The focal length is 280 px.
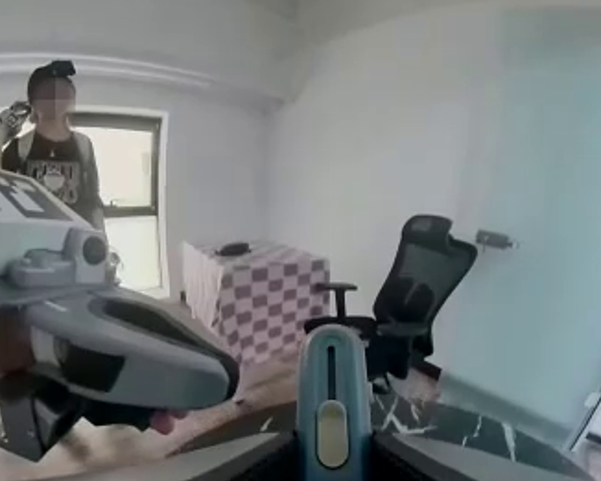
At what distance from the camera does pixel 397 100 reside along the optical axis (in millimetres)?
1778

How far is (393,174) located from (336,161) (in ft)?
1.816

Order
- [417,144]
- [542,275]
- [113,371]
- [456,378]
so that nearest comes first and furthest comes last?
[113,371] → [542,275] → [456,378] → [417,144]

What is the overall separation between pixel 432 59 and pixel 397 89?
0.985 feet

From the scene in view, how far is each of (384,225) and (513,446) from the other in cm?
163.2

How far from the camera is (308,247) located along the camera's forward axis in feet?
8.182

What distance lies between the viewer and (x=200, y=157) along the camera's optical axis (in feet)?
9.041

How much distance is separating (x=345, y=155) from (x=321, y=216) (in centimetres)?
53.1

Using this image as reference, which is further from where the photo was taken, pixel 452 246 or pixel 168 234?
pixel 168 234

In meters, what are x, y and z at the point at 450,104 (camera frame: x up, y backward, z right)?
(0.852, -1.491, 0.858)

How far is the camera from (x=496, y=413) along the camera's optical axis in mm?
1204

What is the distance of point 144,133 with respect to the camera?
2.646m

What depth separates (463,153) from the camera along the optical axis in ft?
4.727

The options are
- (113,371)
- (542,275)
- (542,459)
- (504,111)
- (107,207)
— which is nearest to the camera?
(113,371)

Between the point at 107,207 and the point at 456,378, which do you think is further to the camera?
the point at 107,207

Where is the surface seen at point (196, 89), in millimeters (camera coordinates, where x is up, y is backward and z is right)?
(1422, -2514, -979)

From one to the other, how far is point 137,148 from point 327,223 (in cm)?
202.0

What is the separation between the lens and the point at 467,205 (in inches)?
56.34

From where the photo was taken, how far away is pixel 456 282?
3.790 ft

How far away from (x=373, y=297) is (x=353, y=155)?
1.074 m

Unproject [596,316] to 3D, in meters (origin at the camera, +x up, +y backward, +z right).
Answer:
(-0.297, -0.880, 1.438)

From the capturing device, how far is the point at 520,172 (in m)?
1.199

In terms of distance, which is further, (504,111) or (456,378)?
(456,378)
